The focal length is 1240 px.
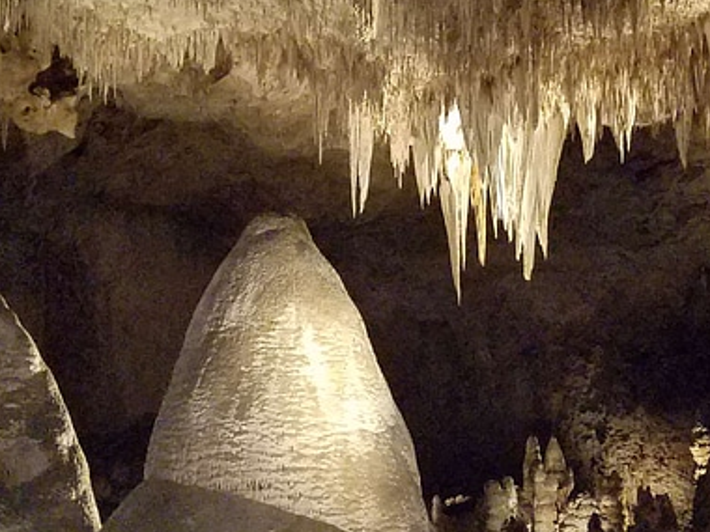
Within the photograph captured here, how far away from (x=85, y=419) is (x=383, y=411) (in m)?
13.7

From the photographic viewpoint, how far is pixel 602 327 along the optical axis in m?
21.1

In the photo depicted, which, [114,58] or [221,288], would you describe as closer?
[221,288]

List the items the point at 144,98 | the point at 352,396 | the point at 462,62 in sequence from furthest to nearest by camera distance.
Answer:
the point at 144,98 → the point at 462,62 → the point at 352,396

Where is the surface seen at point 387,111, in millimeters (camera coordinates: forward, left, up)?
(14086, -376, 1763)

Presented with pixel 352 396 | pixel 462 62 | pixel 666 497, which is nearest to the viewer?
pixel 352 396

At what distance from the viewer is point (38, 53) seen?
13.2m

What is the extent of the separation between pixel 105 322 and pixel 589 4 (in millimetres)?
10637

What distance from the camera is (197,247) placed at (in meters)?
20.5

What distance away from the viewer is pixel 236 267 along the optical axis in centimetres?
725

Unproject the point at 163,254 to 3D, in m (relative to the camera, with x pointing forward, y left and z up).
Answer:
(20.12, 3.06, 0.19)

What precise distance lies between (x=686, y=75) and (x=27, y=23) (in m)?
6.96

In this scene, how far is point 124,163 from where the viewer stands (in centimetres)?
1839

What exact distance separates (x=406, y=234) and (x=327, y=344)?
1411 cm

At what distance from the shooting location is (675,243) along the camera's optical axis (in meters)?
20.3

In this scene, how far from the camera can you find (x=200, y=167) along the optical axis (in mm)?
18642

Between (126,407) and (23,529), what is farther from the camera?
(126,407)

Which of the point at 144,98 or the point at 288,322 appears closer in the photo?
the point at 288,322

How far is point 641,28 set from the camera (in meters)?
12.6

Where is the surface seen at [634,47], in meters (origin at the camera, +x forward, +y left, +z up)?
(12.98, -2.95, 2.31)

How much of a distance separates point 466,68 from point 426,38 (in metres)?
0.66

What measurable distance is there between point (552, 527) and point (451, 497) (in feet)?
8.71

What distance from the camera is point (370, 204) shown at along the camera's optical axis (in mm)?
20049
